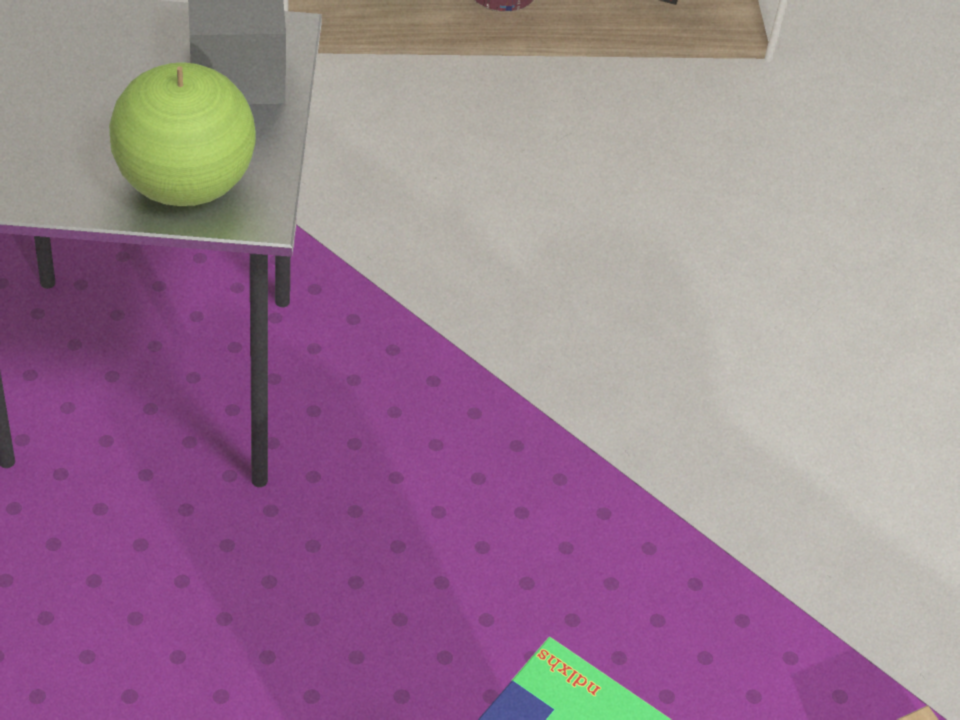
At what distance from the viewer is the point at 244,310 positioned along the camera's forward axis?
45.48 inches

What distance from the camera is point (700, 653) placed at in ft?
3.393

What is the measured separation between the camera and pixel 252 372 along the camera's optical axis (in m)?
1.002

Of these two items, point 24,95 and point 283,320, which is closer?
point 24,95

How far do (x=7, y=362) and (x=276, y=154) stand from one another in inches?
10.26

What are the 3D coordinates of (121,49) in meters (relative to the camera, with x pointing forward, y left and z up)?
(0.982, 0.178, 0.154)

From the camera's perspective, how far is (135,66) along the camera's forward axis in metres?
0.975

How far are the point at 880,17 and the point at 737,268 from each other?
476 mm

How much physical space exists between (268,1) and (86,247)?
28.5cm

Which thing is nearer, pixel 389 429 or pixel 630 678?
pixel 630 678

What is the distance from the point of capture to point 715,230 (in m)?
2.166

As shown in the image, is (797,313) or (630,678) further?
(797,313)

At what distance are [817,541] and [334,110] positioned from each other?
742 millimetres

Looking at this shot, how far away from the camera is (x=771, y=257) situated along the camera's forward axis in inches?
84.57

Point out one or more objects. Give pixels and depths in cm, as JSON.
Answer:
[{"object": "block", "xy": [242, 44], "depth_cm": 93.4}]

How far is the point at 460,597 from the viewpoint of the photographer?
1043 mm

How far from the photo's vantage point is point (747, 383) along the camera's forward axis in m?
2.033

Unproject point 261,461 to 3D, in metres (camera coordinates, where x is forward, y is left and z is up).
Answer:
(1.059, 0.117, -0.054)
